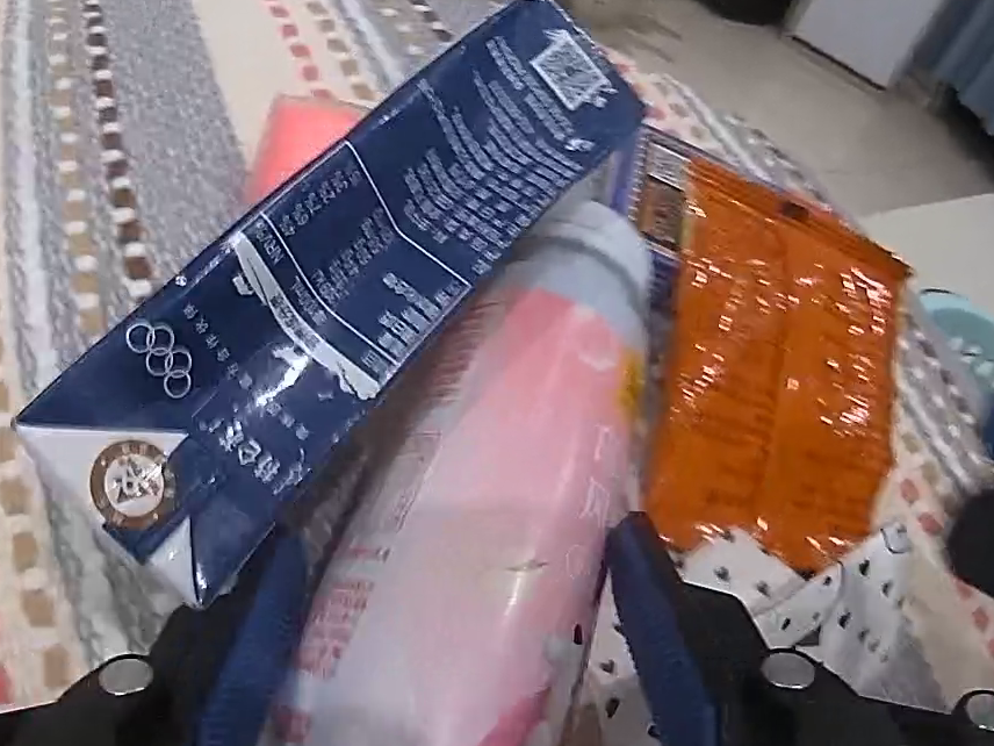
Input: If you covered the half of the photo that does show the part of the dark blue carton near x=335, y=300, which half would stay visible, right or left?
Output: Right.
Input: Is the horizontal gap from the orange foil wrapper to the right edge bigger than half the image width?
Output: No.
Input: Suppose I mirror this picture across its horizontal axis. Would the orange foil wrapper then appear on the right or left?
Output: Right.
